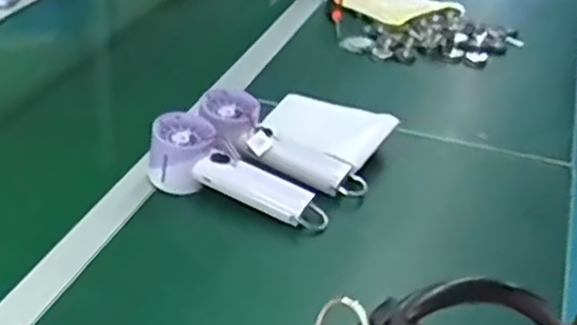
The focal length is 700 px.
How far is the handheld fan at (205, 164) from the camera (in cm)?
69.8
